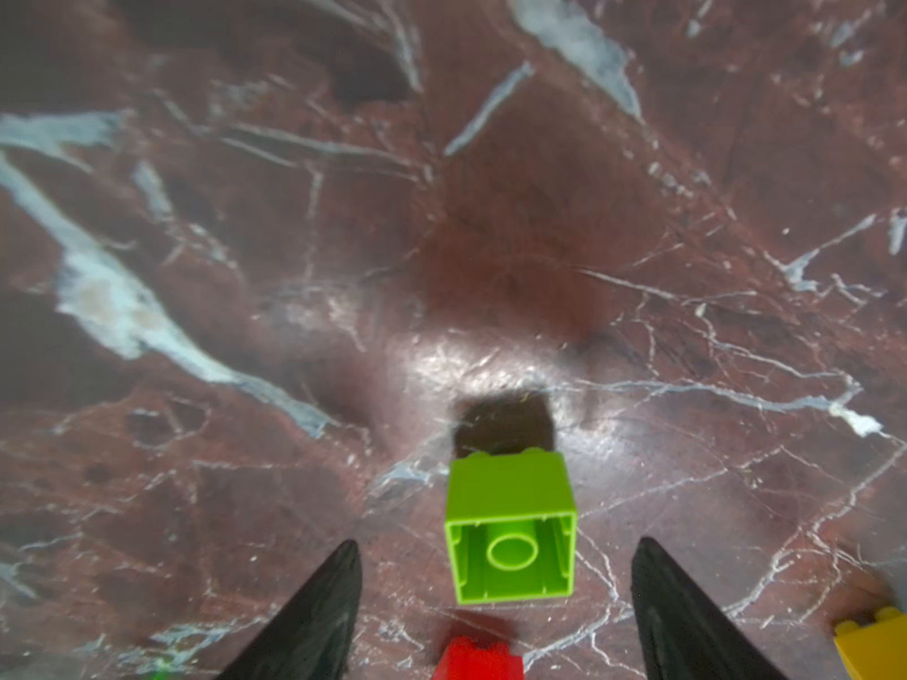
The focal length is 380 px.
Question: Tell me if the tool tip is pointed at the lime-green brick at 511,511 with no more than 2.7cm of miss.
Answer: Yep

